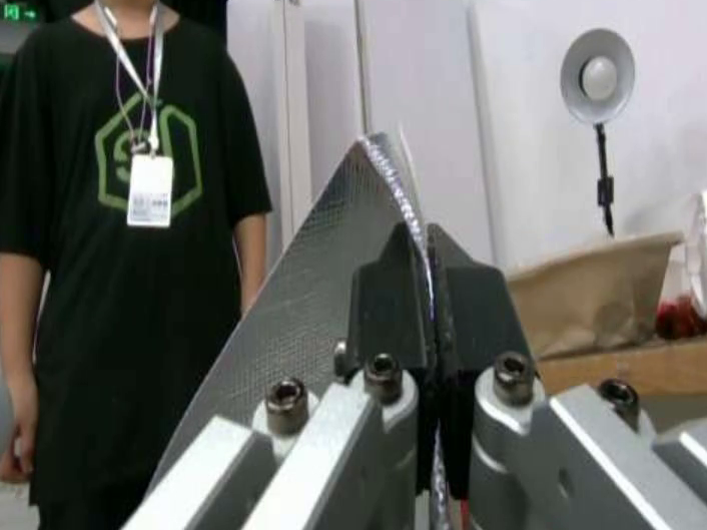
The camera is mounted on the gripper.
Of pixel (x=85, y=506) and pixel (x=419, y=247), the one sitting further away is pixel (x=85, y=506).
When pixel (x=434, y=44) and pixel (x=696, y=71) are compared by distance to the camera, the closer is pixel (x=696, y=71).
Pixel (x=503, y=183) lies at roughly one thousand five hundred thirty millimetres from the camera.
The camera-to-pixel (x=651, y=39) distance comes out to one thousand fourteen millimetres.
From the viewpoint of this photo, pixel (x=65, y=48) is nine hundred fifty-five millimetres away.
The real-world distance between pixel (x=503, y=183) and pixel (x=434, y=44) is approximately four hundred twenty millimetres.
